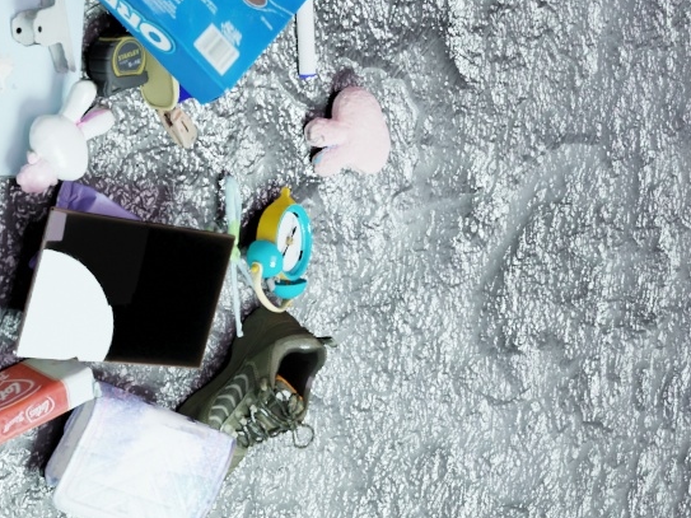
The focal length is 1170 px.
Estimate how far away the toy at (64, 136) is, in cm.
110.8
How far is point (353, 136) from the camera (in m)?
1.324
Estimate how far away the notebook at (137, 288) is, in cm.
112.2
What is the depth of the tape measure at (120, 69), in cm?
115.0
